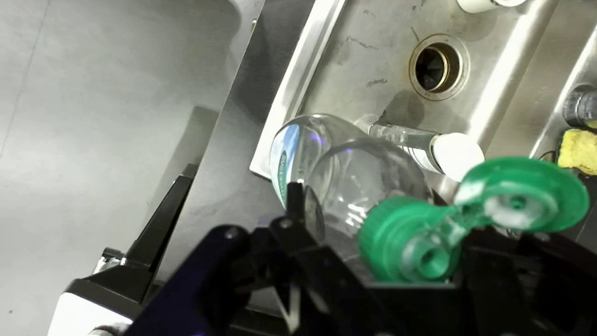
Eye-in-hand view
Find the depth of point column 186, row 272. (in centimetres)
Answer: Roughly 9.6 cm from the viewpoint.
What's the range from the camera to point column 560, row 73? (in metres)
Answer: Around 0.544 m.
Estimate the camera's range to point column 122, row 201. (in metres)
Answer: I'd say 1.301 m.
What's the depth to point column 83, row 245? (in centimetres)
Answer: 130.1 cm, roughly.
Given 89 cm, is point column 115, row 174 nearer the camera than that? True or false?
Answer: false
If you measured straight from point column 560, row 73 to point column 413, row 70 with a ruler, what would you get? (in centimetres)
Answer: About 22.2 cm.
